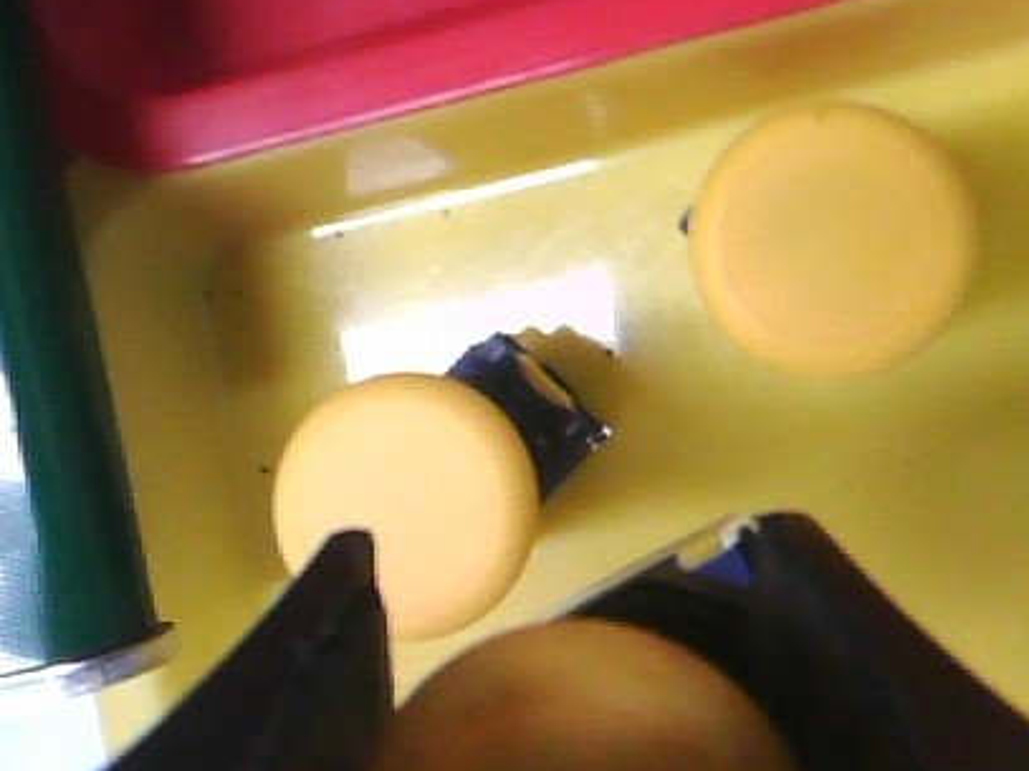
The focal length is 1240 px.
the yellow button located at column 833, row 223 grip opening ... 37 millimeters
